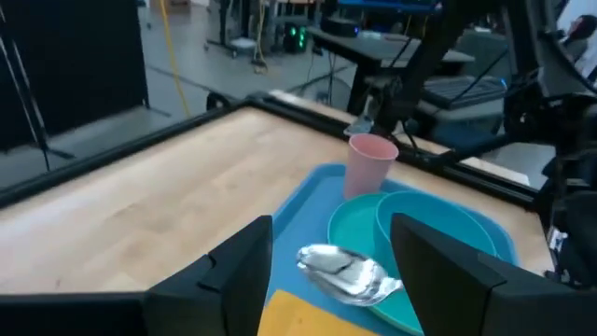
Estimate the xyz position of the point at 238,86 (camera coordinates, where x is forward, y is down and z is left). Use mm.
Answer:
(3442, -971, 715)

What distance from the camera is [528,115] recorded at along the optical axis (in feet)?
1.09

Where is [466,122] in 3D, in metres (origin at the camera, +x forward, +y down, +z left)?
(0.908, -0.148, -0.501)

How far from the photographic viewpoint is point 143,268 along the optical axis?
1.205 ft

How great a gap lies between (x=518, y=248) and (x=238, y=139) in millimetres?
578

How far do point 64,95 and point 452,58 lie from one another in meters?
2.39

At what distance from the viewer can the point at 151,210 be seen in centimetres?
45.1

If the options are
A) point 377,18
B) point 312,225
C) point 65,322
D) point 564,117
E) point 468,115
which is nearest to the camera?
point 65,322

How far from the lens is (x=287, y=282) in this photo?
14.97 inches

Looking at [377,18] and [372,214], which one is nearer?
[372,214]

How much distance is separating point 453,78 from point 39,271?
1260 millimetres

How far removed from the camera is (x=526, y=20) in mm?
356

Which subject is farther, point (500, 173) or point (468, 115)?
point (468, 115)

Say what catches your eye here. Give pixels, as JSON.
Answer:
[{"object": "spoon", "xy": [347, 273]}]

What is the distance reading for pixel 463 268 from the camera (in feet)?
0.22

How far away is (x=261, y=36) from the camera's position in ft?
15.99

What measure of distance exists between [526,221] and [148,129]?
8.214 feet

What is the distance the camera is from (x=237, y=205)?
1.612ft
